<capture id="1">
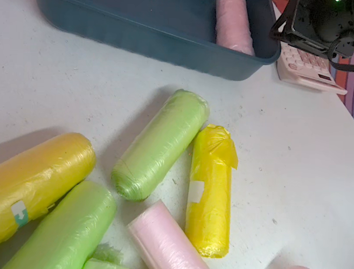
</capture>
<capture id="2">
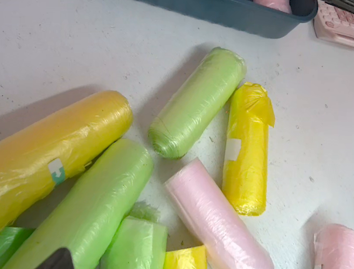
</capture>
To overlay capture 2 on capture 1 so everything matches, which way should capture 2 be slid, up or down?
down
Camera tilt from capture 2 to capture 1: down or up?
up
